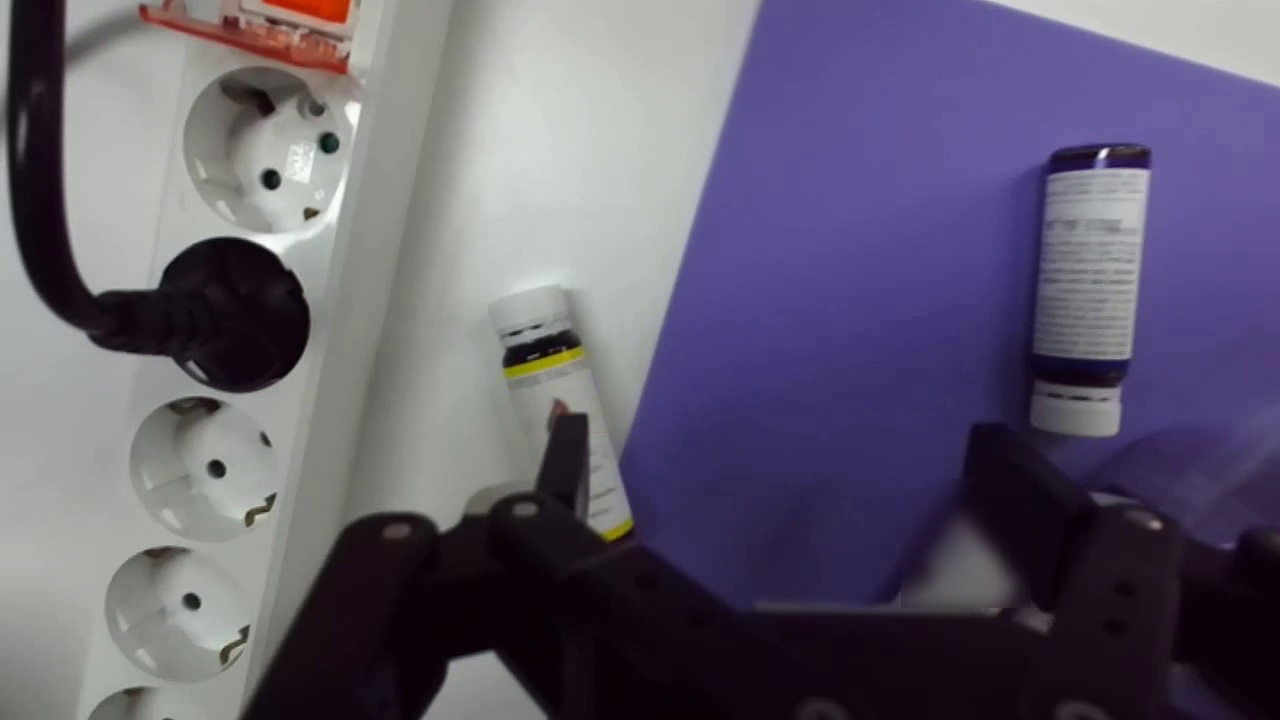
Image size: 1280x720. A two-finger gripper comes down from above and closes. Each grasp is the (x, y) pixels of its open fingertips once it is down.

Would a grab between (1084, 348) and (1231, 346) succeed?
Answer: No

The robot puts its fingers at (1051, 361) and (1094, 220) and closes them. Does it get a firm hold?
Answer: No

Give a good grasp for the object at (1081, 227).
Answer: [[999, 291], [1146, 291]]

